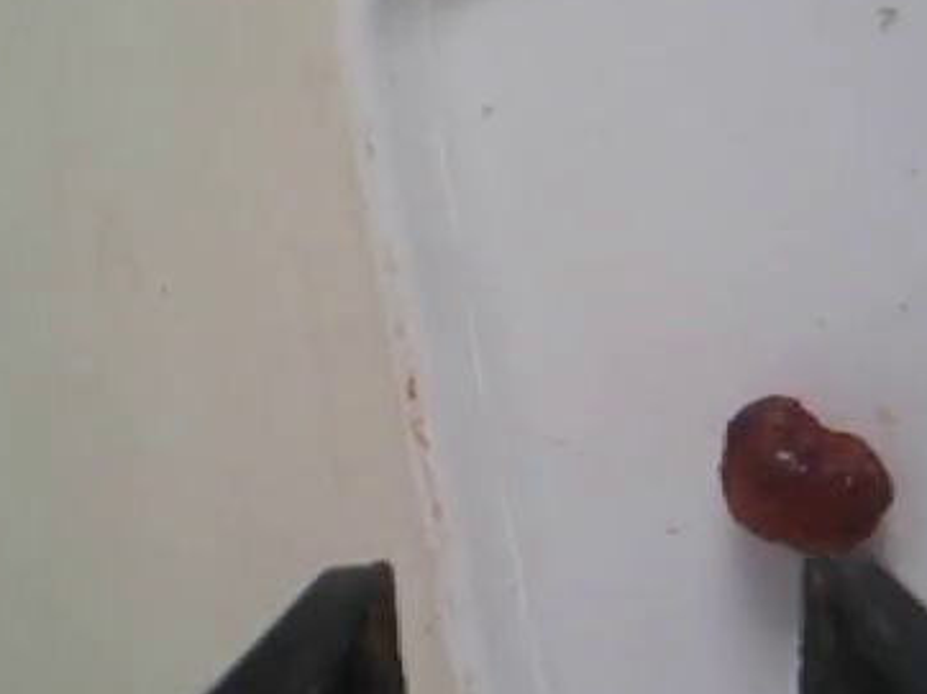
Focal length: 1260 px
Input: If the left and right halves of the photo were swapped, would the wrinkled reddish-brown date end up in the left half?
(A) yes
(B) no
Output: A
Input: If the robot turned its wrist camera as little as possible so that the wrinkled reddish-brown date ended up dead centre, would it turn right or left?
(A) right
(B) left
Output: A
